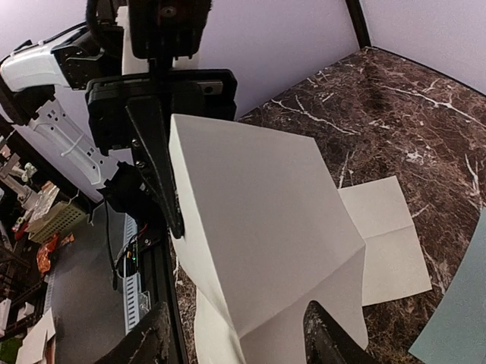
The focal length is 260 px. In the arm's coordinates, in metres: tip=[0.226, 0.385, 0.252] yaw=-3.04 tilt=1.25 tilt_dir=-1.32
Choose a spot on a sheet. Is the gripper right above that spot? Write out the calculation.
Sheet: at (396, 274)
Where the gripper would land: (236, 314)
Error right in the picture ≈ 0.107 m
Error up in the picture ≈ 0.078 m
Picture right, in the arm's axes = (cos(yaw), sin(yaw)) = (cos(-3.04), sin(-3.04)) = (-0.995, -0.101)
Picture up, in the arm's axes = (-sin(yaw), cos(yaw)) = (0.101, -0.995)
Move = error right × picture right + error up × picture up = 0.107 × (-0.995, -0.101) + 0.078 × (0.101, -0.995) = (-0.099, -0.088) m
Goal = tip + move = (0.226, 0.385) + (-0.099, -0.088) = (0.127, 0.297) m
Distance to move = √((-0.099)² + (-0.088)²) = 0.132 m
Lined up (within 0.02 m)? 0.132 ≥ 0.02, so no
